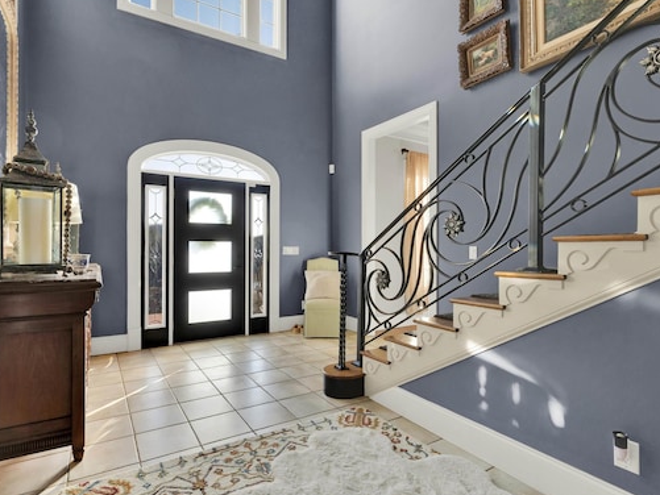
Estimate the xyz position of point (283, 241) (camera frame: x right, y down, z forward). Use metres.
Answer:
(-0.67, -0.08, 5.16)

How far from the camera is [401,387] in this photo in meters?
2.67

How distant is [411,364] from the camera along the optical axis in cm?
257

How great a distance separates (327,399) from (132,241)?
9.23 ft

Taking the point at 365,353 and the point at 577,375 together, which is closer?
the point at 577,375

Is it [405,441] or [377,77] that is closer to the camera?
[405,441]

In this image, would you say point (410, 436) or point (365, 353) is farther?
point (365, 353)

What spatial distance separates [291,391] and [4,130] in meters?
2.92

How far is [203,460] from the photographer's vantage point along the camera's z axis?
205 centimetres

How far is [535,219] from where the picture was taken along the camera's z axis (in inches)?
76.4

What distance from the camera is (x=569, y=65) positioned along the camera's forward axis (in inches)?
115

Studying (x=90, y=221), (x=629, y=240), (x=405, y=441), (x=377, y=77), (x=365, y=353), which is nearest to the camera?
(x=629, y=240)

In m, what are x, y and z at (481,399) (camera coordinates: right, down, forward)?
(0.86, 0.88, 2.19)

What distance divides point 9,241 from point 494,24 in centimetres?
405

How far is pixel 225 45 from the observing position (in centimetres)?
478

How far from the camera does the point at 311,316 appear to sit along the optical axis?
475 centimetres

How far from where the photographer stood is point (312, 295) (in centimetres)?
495

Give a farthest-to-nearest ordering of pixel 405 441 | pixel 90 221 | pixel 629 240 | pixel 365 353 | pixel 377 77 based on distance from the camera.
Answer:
pixel 377 77, pixel 90 221, pixel 365 353, pixel 405 441, pixel 629 240

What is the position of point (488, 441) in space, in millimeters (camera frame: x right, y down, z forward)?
(879, 1093, 2139)

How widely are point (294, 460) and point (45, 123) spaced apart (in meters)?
4.05

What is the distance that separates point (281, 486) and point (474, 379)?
1.23 m

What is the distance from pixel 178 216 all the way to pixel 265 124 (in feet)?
5.75

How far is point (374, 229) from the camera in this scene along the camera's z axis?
4786 mm
